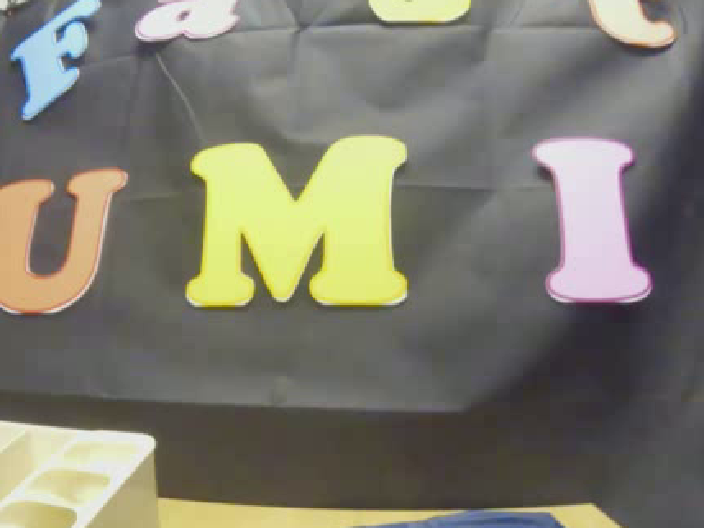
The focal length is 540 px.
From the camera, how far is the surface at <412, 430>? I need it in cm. Around 75.4 centimetres
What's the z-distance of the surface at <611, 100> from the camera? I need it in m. Around 0.824 metres
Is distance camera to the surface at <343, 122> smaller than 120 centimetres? Yes
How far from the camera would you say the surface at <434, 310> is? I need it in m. Around 0.784 metres
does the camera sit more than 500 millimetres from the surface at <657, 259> Yes
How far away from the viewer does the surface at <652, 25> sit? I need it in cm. Around 85.9 centimetres
